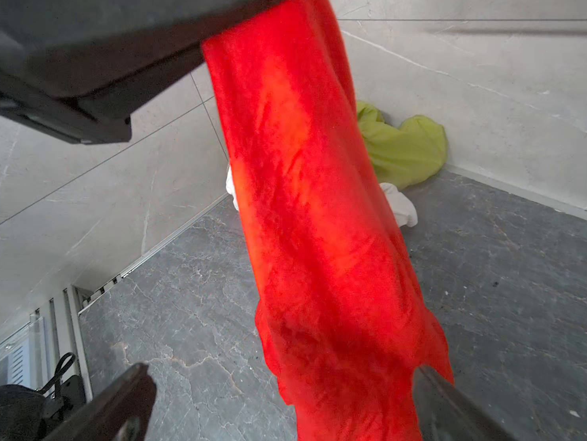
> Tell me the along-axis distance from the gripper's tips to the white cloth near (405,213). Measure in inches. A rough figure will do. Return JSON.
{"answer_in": 13}
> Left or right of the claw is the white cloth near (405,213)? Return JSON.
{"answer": "right"}
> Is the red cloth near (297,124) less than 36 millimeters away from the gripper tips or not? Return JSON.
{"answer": false}
